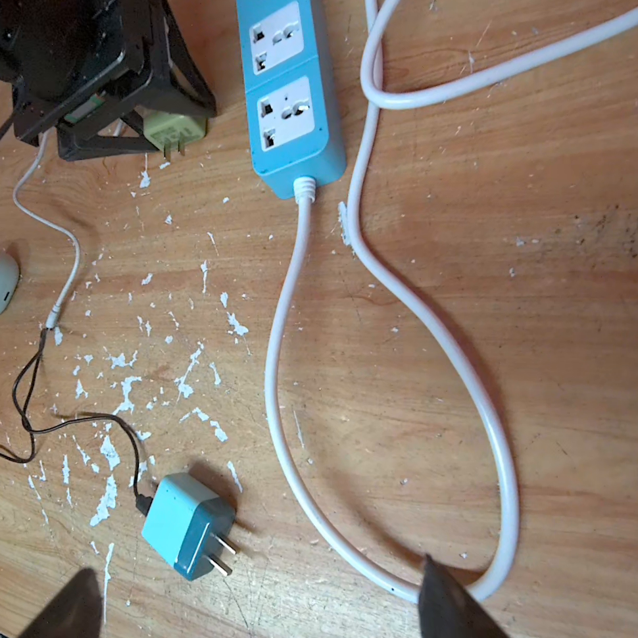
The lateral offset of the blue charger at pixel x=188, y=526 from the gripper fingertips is 1.8 inches left.
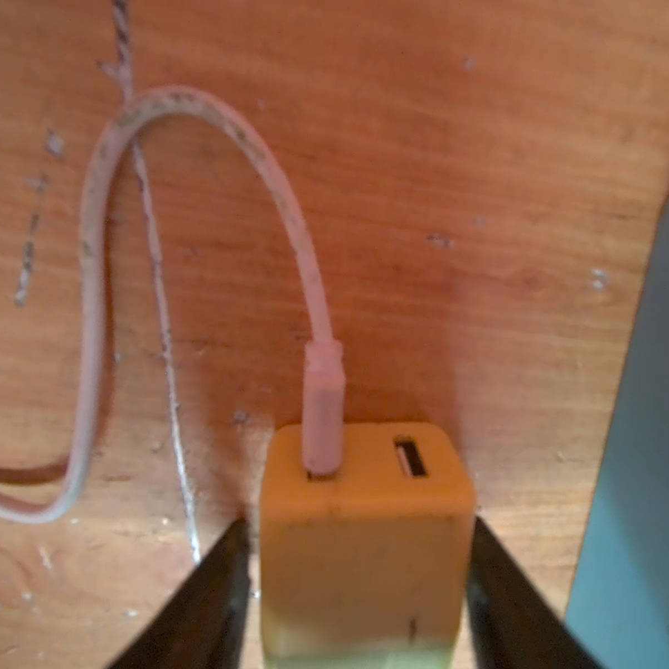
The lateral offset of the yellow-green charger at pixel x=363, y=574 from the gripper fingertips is 0.1 inches right.
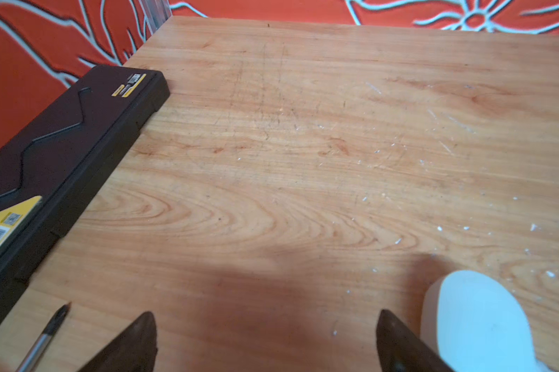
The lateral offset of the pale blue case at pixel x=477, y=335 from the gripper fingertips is 4.2 inches right.
